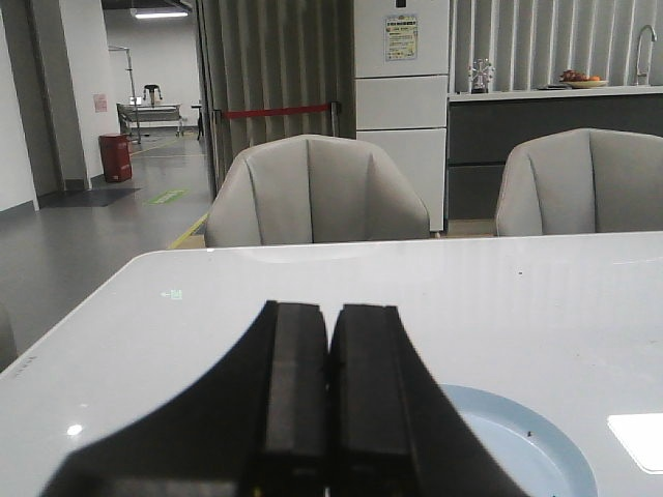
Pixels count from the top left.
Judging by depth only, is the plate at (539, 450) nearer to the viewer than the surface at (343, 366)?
no
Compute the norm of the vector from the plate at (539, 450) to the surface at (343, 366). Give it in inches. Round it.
About 14 inches apart.
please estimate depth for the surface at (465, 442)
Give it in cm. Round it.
Around 7 centimeters.
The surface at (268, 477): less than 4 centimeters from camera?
no
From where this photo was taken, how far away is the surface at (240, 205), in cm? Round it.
It's roughly 111 centimeters from the lens.
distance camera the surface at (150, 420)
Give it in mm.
Roughly 72 millimeters.
